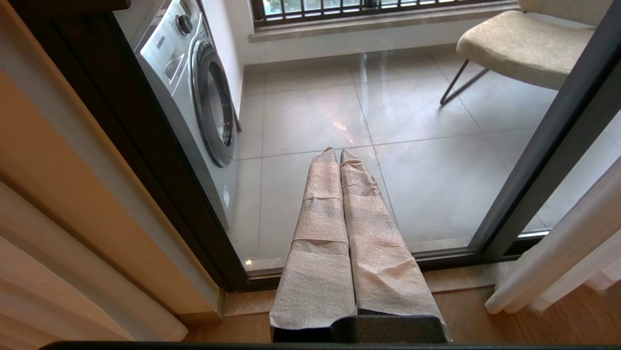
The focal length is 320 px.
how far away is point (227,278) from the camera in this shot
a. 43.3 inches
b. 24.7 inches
a

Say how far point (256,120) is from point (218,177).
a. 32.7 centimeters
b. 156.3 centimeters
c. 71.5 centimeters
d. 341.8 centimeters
c

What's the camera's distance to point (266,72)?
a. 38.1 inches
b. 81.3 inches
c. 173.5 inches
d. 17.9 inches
b

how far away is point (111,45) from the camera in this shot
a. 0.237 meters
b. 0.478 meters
b

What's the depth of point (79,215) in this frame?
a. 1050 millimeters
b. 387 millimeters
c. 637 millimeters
c

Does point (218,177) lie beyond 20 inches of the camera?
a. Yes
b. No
a

